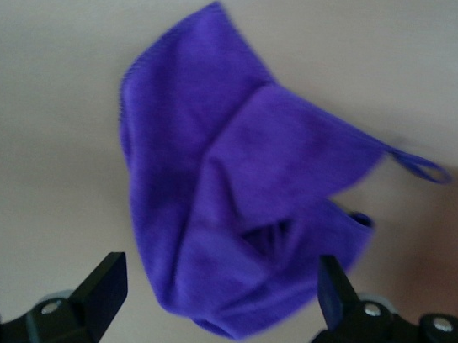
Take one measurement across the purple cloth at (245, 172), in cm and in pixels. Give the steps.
Physical size ≈ 16.8 cm
Endpoints: (155, 293), (301, 98)
Apparent size = √((301 - 155)² + (293 - 98)²) = 244 px
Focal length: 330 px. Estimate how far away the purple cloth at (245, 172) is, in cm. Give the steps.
Depth = focal length · physical size / apparent size = 330 · 16.8 / 244 = 22.7 cm
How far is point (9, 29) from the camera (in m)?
0.22
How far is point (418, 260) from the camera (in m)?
0.25
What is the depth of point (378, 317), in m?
0.10
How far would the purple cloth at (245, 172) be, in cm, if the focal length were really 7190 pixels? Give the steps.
Depth = focal length · physical size / apparent size = 7190 · 16.8 / 244 = 495.0 cm
